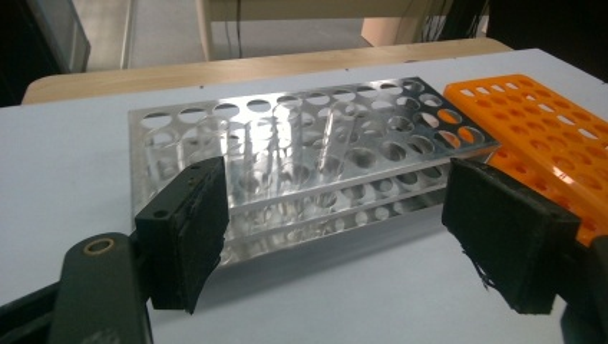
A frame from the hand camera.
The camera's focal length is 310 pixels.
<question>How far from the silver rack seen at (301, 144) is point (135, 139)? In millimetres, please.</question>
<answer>103 millimetres</answer>
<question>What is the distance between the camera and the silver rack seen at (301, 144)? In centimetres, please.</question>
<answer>20.2 centimetres</answer>
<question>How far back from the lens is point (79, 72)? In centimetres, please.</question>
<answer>147.9 centimetres</answer>
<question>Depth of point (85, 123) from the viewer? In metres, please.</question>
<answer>0.310 metres</answer>
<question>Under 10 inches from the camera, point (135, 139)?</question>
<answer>Yes</answer>
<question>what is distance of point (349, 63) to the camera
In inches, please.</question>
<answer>19.6 inches</answer>
